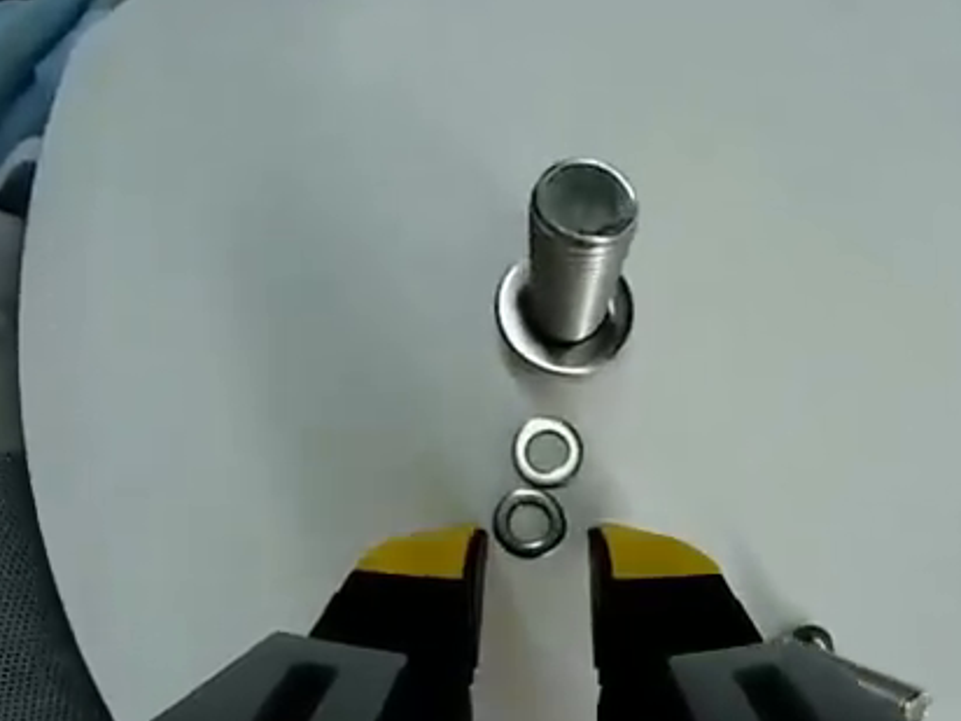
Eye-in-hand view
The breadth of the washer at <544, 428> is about 18 millimeters.
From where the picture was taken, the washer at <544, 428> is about 130 millimeters away.
